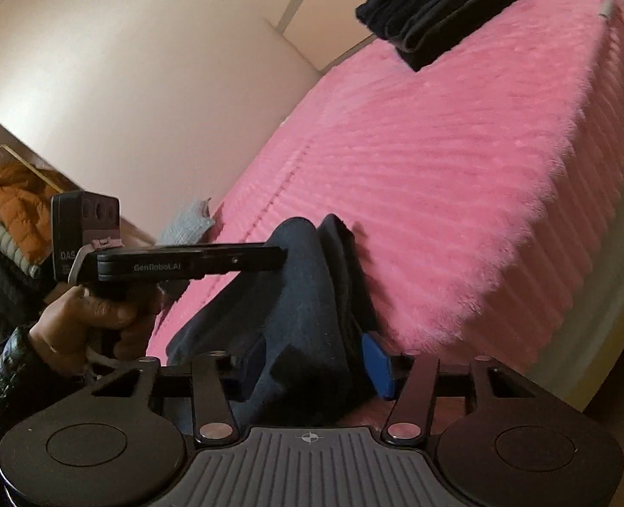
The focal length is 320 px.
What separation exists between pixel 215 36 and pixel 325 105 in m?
0.958

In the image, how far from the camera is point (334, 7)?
0.897m

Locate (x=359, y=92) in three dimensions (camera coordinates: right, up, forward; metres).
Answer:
(0.098, 0.330, 0.596)

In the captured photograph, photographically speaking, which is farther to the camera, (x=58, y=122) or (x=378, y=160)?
(x=58, y=122)

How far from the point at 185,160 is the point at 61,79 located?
33.59 inches

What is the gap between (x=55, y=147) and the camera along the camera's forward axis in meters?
1.166

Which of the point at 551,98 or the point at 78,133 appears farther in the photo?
the point at 78,133

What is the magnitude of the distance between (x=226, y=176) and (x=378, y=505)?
157.5 centimetres

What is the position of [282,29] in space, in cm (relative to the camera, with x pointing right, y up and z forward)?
(-13.6, 109.1, 128.3)

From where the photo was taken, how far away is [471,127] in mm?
253

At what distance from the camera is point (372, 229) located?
0.294 meters

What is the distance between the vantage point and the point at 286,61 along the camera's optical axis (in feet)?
4.559

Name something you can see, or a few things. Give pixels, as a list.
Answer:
- dark navy knit garment [298, 290]
- orange padded jacket [14, 205]

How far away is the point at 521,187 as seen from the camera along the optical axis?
18.3 centimetres

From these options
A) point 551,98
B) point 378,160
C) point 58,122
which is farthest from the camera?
point 58,122

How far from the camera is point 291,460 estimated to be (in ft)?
0.167

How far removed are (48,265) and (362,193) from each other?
1795mm

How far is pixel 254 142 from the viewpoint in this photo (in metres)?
1.484
